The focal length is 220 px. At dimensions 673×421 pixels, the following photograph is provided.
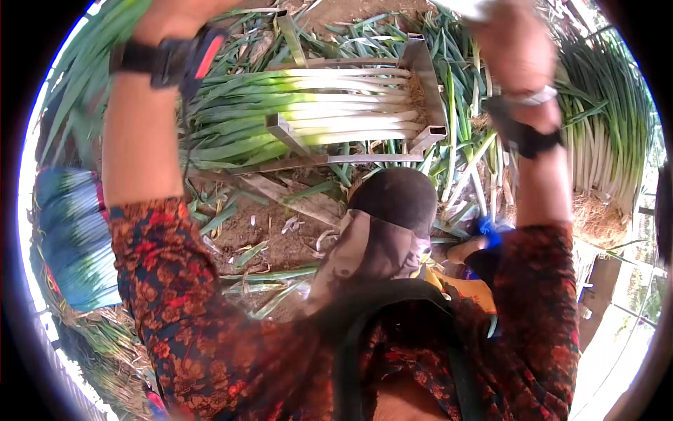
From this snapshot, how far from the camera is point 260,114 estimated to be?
50.9 centimetres

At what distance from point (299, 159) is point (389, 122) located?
0.851 feet

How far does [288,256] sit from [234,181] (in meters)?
0.365

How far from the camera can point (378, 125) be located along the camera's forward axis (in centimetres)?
51.3

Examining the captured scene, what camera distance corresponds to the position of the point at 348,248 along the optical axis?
0.342 metres

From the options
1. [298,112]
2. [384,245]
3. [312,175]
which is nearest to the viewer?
[384,245]

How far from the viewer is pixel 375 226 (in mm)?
313

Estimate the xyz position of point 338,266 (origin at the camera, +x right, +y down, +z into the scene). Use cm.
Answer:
(-1.0, 8.1, 34.6)

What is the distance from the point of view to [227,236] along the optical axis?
79.1 cm

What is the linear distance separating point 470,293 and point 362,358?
1.308ft

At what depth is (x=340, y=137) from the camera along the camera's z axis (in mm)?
525

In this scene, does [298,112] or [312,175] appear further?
[312,175]

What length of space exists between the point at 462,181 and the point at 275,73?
738 millimetres

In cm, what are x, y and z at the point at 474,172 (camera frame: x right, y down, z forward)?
(49.6, -16.5, 70.3)

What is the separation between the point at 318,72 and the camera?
50.0 centimetres

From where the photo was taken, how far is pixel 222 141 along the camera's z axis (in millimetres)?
509

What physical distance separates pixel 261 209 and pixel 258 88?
0.437m

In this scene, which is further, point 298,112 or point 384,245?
point 298,112

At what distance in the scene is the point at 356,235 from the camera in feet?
1.104

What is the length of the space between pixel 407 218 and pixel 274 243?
0.605 m

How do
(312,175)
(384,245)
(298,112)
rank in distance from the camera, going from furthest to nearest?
(312,175)
(298,112)
(384,245)

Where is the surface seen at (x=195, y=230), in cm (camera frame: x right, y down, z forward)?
(-15.2, 1.5, 18.1)
